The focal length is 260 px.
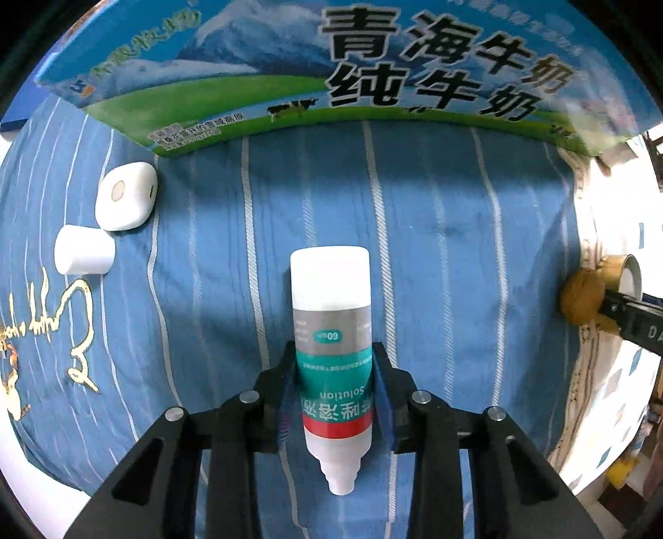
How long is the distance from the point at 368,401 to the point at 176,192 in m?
0.149

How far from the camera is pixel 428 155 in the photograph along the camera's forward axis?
11.5 centimetres

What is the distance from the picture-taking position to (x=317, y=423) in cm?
9.7

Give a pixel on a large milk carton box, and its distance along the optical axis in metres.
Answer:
(331, 83), 0.077 metres

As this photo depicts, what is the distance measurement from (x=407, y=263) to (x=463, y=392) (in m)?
0.080

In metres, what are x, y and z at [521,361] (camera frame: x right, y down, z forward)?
(0.115, 0.049, 0.118)

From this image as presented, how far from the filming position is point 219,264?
0.401 feet

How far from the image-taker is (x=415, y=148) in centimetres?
11.5

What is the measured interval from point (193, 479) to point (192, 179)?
14.1 cm

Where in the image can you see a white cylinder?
(84,248)

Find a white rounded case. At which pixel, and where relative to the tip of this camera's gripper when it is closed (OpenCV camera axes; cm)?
(126,194), offset (-12.8, -8.8, -1.9)

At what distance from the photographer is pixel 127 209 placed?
11.3cm

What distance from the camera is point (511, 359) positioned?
11.8 cm

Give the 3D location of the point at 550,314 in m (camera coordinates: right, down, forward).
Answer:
(0.137, 0.021, 0.116)

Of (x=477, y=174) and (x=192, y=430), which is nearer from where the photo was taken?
(x=192, y=430)

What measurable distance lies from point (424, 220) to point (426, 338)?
0.193 feet

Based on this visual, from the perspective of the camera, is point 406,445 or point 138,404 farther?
point 138,404

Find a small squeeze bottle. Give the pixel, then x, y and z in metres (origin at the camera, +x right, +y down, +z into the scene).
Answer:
(329, 282), at (-0.001, 0.000, 0.089)

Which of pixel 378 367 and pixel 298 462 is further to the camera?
pixel 298 462

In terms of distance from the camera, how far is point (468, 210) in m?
0.116

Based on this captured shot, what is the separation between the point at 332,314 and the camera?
89mm
